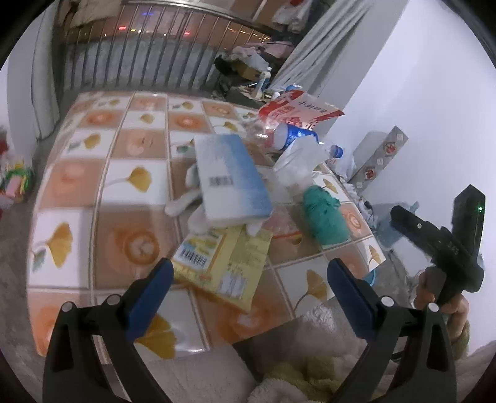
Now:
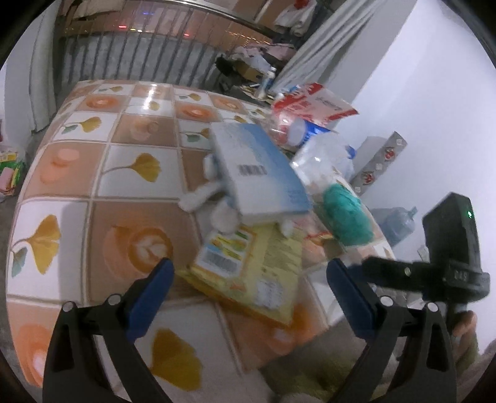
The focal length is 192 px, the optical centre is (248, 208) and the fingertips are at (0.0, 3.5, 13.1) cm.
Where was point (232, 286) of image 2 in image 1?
[200, 277]
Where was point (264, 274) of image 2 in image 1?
[230, 268]
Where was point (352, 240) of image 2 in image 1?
[326, 239]
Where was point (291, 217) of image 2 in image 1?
[254, 220]
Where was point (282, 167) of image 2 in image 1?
[250, 176]
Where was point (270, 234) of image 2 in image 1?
[238, 234]
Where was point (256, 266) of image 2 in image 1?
[223, 261]
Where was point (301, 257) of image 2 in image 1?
[266, 254]
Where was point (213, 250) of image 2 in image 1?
[188, 248]
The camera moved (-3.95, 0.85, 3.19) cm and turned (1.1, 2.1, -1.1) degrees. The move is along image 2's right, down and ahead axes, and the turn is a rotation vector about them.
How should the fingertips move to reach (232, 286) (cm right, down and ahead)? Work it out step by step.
Match in image 1: (200, 277)
Lens distortion: small
Corrected for the turn = (200, 277) rotated by (-1.1, -2.1, 1.1) degrees = (191, 281)
Parallax in x = 191 - 232 = -41 px
Pixels from centre = 191 - 248 = -57 px
Depth = (focal length × move right - pixels from centre × move ahead) / parallax = (192 × (-3.95) - (-57) × 3.19) / (-41) = (-758.4 - (-181.83)) / (-41) = -576.57 / (-41) = 14.1 cm
Right of the camera ≈ -1.3 cm
Down from the camera ≈ 6.0 cm
From the fingertips = (right, down, depth) - fingertips = (-1.3, 6.0, 14.1) - (0.0, 3.5, 13.1) = (-1.3, 2.5, 1.0) cm
Between the fingers? no
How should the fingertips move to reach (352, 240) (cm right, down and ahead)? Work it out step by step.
Match in image 1: (326, 239)
Lens distortion: too large to triangulate
Depth ≈ 23.5 cm
Right of the camera ≈ 14.4 cm
Down from the camera ≈ 4.4 cm
From the fingertips = (right, down, depth) - fingertips = (14.4, 4.4, 23.5) - (0.0, 3.5, 13.1) = (14.4, 0.9, 10.4) cm
Between the fingers? no
